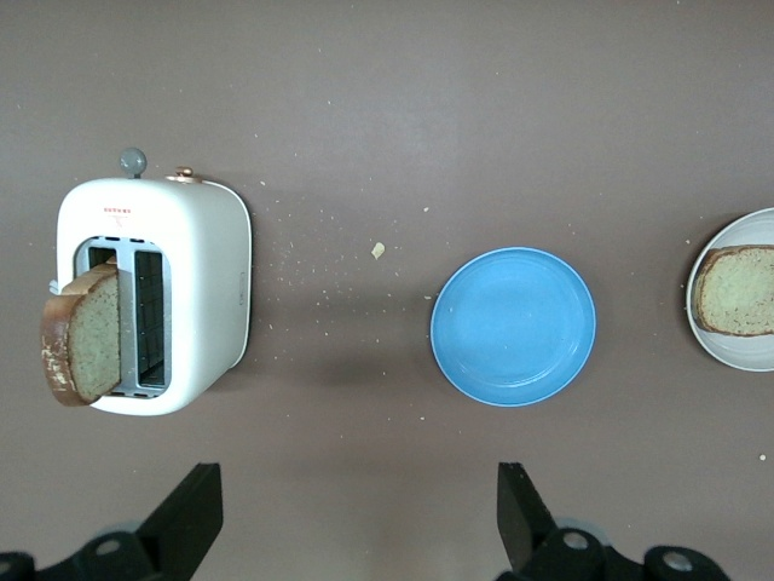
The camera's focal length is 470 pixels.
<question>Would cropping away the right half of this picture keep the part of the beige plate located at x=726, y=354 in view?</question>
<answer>no</answer>
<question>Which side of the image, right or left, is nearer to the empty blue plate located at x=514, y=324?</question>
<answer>right</answer>
